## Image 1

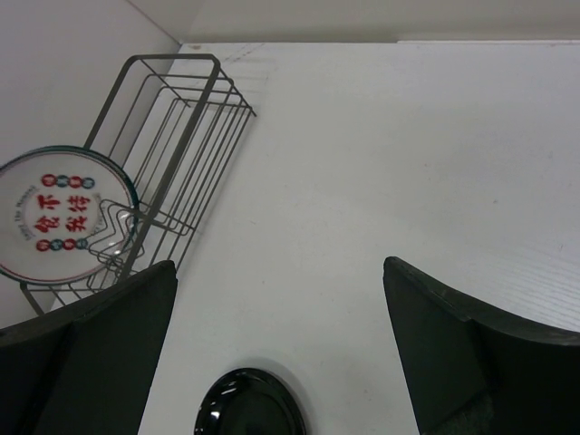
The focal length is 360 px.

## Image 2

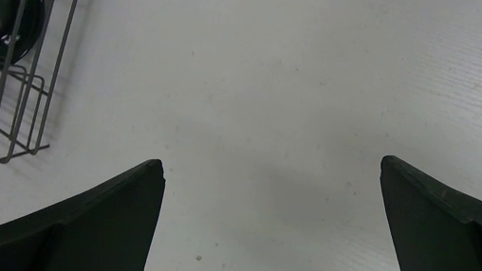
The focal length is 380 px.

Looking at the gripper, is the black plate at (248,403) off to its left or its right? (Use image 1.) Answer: left
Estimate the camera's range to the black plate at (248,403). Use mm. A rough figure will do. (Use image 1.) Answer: 383
